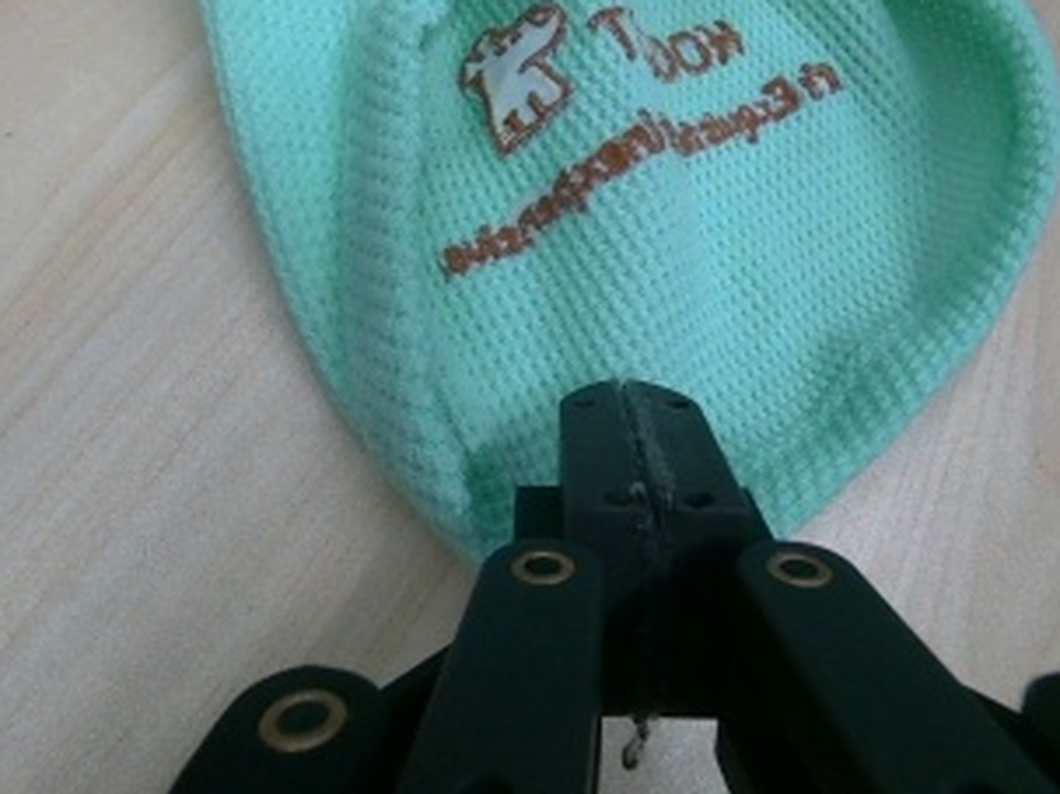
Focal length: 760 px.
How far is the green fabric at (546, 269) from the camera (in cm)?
11.4
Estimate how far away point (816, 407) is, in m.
0.107
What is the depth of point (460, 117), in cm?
11.3
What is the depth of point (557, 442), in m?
0.097
